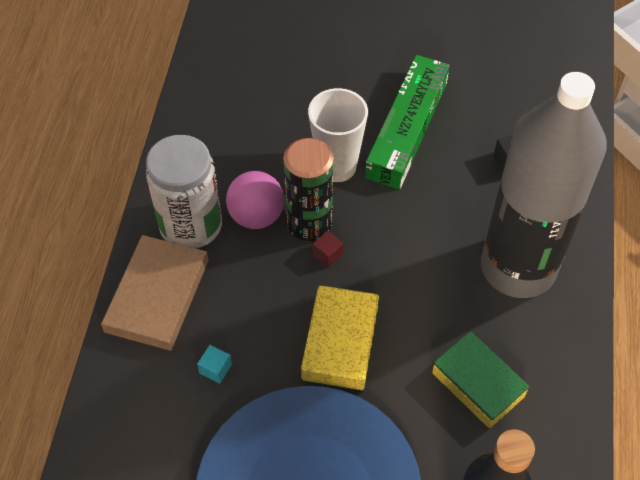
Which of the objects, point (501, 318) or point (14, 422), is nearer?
point (501, 318)

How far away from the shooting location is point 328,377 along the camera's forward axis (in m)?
1.06

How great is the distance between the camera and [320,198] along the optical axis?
3.618 ft

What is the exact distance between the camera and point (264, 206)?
1137 mm

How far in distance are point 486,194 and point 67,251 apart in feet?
3.51

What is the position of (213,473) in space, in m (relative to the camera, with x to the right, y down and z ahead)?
(-0.106, 0.234, 1.012)

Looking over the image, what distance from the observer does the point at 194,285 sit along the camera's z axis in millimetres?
1129

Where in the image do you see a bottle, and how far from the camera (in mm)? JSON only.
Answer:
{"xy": [543, 190], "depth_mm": 963}

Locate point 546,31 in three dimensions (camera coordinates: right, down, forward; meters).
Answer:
(0.303, -0.279, 1.353)

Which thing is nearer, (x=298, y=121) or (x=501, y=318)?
(x=501, y=318)

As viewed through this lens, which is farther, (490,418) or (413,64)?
(413,64)

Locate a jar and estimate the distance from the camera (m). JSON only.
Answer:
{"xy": [184, 191], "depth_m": 1.074}

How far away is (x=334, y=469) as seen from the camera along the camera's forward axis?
1026mm

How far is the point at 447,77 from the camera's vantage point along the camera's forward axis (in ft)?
4.24

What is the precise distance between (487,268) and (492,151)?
181mm

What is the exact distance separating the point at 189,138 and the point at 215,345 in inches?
8.93

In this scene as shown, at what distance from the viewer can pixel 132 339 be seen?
110.5cm

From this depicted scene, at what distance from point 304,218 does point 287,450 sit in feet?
0.85

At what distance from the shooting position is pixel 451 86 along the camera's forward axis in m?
1.30
